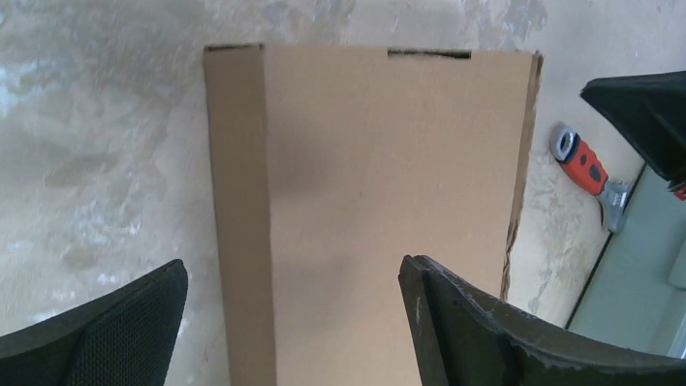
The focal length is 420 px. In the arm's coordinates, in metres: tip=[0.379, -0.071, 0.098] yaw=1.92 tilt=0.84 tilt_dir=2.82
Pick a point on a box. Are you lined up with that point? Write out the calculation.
Box: at (372, 137)
Going straight down, the gripper lands at: (257, 237)
Gap right in the image: about 0.052 m
Gap up in the image: about 0.042 m
Image right, in the arm's axes = (cos(yaw), sin(yaw)) = (cos(1.92), sin(1.92)) = (-0.342, 0.940)
Image up, in the arm's axes = (-sin(yaw), cos(yaw)) = (-0.940, -0.342)
Move = gap right * image right + gap up * image up = 0.052 * (-0.342, 0.940) + 0.042 * (-0.940, -0.342) = (-0.057, 0.035) m
Goal = tip + move = (0.379, -0.071) + (-0.057, 0.035) = (0.322, -0.036) m
Distance to move = sqrt((-0.057)^2 + 0.035^2) = 0.067 m
Lined up (within 0.02 m)? 0.067 >= 0.02, so no
